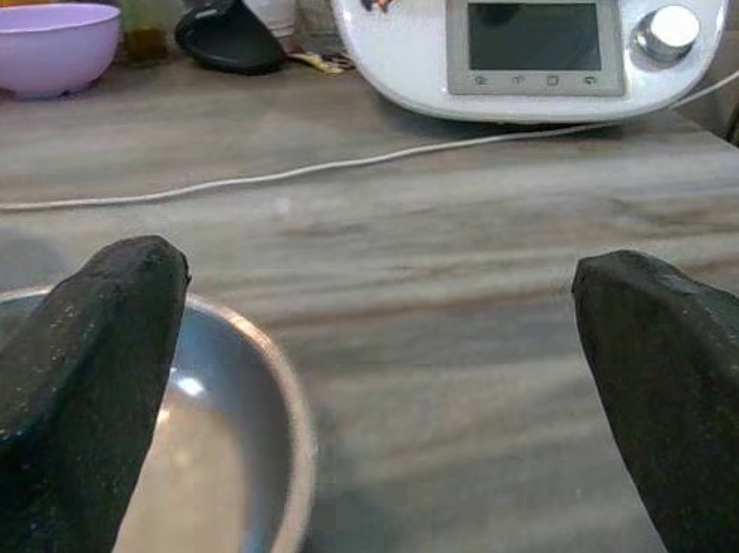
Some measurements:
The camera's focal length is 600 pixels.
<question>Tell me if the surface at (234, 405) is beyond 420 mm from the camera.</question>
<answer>no</answer>
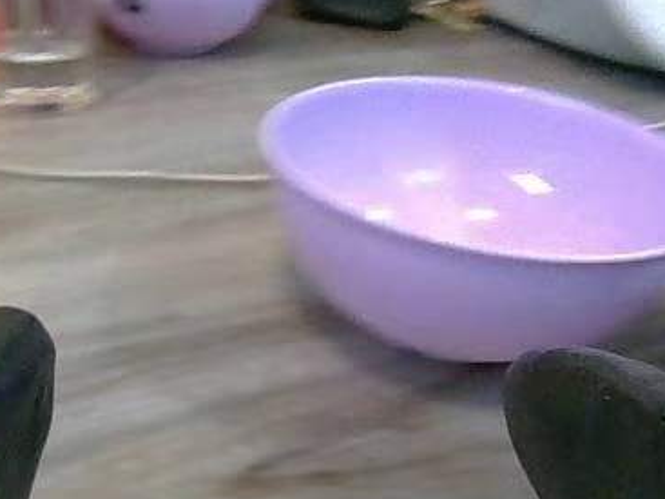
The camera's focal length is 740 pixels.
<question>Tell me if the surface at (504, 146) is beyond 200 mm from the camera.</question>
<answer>yes</answer>
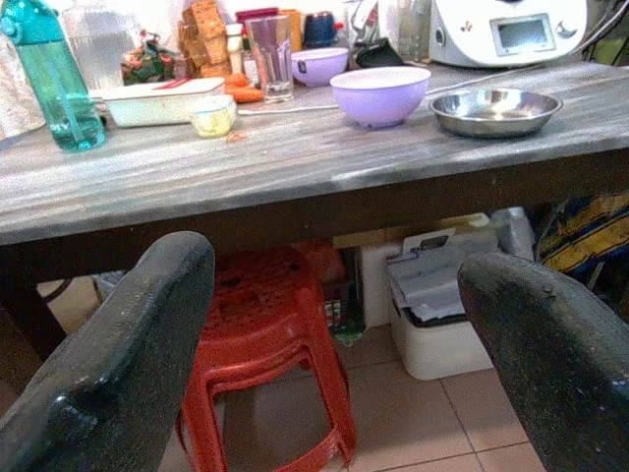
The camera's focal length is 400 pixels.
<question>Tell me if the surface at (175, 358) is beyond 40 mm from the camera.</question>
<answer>yes</answer>
